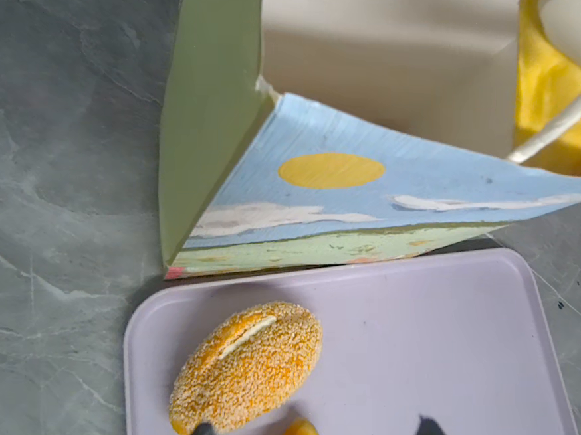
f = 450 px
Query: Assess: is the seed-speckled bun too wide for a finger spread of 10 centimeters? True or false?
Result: false
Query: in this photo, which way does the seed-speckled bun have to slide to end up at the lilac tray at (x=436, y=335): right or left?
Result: right
